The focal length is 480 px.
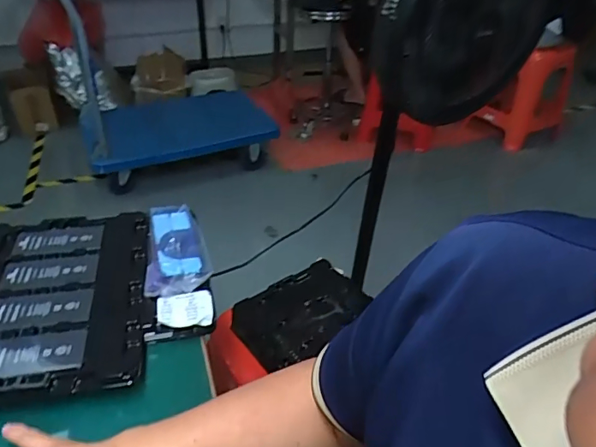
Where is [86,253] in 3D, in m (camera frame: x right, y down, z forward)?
(-0.268, 0.037, 0.590)

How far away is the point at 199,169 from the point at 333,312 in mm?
1428

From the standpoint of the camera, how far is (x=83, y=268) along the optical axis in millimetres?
566

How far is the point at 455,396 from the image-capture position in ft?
0.780

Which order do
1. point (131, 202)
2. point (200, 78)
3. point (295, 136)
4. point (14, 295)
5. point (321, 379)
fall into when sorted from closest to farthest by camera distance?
point (321, 379) < point (14, 295) < point (131, 202) < point (295, 136) < point (200, 78)

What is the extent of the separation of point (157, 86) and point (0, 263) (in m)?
2.120

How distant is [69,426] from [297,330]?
0.429m

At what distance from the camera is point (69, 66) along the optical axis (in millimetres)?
2416

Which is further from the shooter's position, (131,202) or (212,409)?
(131,202)

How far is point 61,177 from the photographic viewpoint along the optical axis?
2.199m

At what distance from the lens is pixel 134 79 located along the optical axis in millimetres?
2658

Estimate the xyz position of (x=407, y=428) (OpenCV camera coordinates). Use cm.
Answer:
(5.6, 10.6, 25.6)

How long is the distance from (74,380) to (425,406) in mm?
347

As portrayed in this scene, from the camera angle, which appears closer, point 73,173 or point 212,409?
point 212,409

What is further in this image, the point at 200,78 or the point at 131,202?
the point at 200,78

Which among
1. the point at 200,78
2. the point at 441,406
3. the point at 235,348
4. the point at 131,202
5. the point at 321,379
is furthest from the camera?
the point at 200,78

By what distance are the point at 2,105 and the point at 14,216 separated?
82.6 centimetres

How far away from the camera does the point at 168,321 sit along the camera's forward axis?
518mm

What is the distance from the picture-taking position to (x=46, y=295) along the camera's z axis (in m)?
0.531

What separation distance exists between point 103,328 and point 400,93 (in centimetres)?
61.2

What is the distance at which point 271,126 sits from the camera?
6.912 ft

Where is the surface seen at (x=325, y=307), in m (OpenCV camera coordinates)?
(0.048, 0.150, 0.864)

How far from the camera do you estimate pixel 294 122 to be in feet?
8.156
